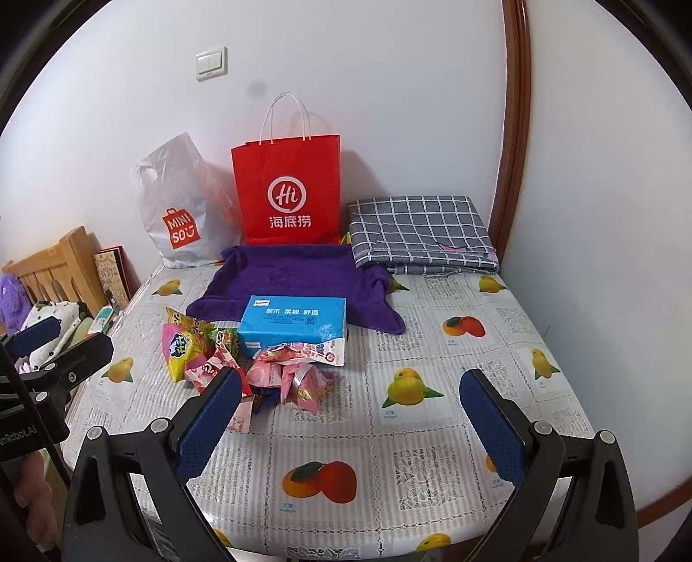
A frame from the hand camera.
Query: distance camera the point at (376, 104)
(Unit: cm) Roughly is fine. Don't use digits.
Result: Fifty-three centimetres.
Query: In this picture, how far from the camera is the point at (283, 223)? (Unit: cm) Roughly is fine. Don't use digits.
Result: Fifty-eight centimetres.
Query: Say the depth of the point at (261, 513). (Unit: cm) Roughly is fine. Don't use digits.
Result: Twenty-one centimetres.
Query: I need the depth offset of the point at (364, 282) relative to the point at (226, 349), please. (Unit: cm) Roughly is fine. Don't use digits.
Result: Nineteen centimetres.
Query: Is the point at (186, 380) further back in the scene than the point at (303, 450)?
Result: Yes.
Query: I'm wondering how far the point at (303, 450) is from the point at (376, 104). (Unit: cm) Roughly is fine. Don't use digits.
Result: Seventy-one centimetres.
